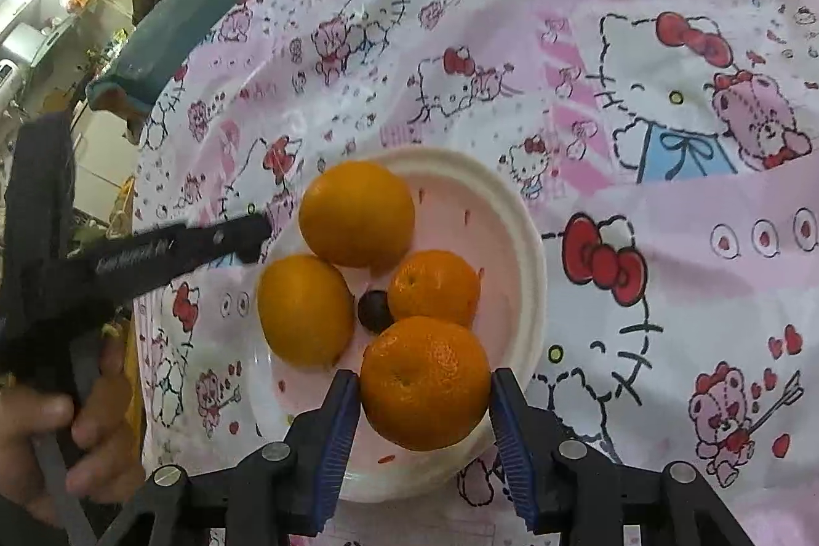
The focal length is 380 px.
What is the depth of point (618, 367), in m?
0.135
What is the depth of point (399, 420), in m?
0.109
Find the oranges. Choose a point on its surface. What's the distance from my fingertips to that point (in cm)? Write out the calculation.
Where the fingertips would meet: pixel (427, 389), depth ≈ 12.9 cm
Oranges: pixel (357, 213), depth ≈ 18.8 cm
Ahead = object depth - fingertip depth = 18.8 - 12.9 = 5.9 cm
Right of the fingertips ≈ -3.5 cm
Down from the fingertips ≈ -7.2 cm
Distance = √(ahead² + right² + down²) = √(5.9² + (-3.5)² + (-7.2)²) = 9.9 cm
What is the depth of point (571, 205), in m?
0.169
